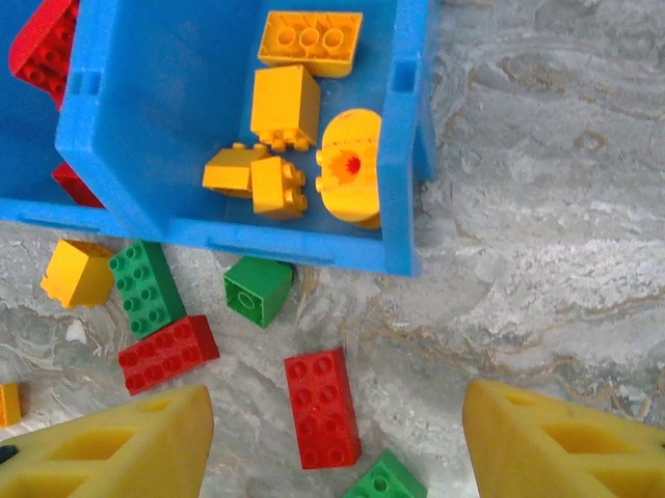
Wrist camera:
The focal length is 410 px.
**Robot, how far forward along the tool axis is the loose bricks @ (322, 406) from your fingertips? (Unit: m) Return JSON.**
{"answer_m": 0.102}

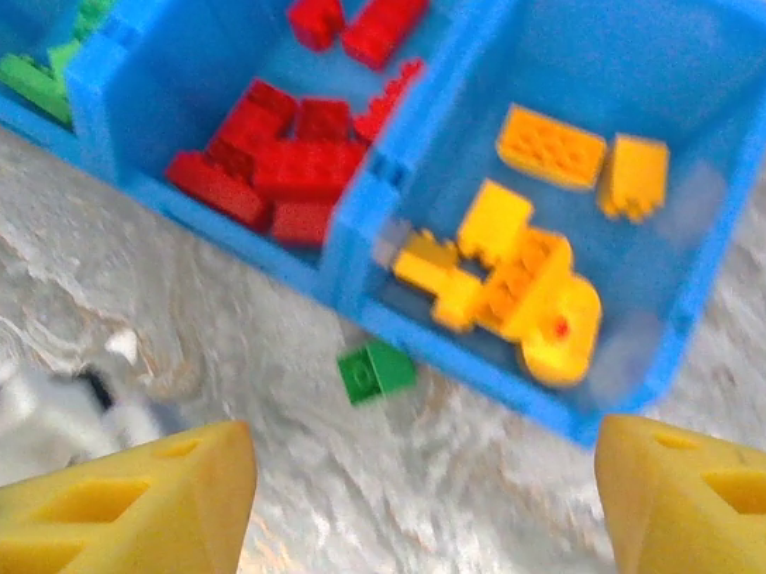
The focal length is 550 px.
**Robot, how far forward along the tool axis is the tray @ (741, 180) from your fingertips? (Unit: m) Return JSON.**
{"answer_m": 0.170}

